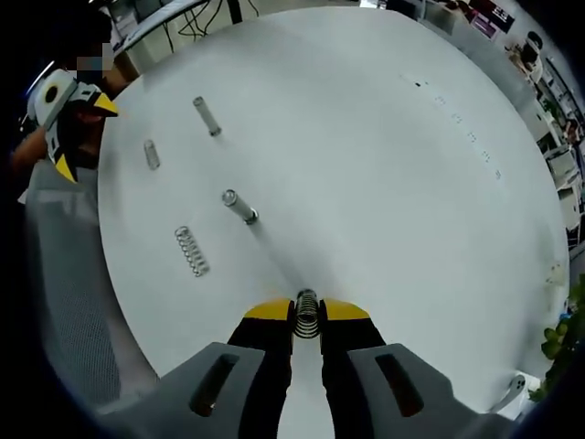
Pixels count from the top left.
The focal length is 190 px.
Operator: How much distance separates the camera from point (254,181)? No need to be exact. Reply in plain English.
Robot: 19 centimeters, roughly.
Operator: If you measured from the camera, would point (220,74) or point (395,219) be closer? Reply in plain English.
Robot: Going with point (395,219).
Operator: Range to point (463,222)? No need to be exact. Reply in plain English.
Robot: The camera is 18 centimeters from point (463,222).
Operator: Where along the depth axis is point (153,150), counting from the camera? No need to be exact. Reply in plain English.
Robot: I'd say 20 centimeters.
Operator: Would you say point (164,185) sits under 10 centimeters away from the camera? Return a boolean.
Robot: false
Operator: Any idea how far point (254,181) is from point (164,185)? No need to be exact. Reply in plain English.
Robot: Roughly 12 centimeters.
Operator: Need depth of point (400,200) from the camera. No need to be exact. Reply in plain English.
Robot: I'd say 18 centimeters.
